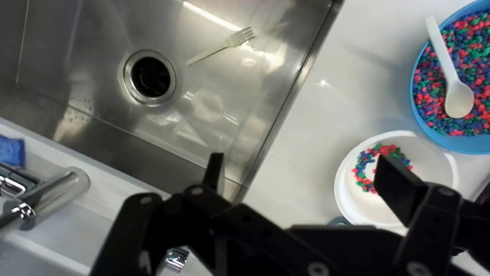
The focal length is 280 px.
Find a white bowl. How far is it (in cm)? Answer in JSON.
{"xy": [365, 209], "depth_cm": 42.6}
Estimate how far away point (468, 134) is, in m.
0.363
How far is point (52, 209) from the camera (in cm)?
42.9
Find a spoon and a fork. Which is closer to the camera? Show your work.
Spoon: pixel (460, 97), depth ≈ 34.7 cm
Fork: pixel (244, 35), depth ≈ 54.4 cm
Depths: 34.7 < 54.4
Closer to the camera: spoon
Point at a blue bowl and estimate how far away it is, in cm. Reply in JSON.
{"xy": [473, 145], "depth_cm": 34.8}
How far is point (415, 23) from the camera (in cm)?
35.9
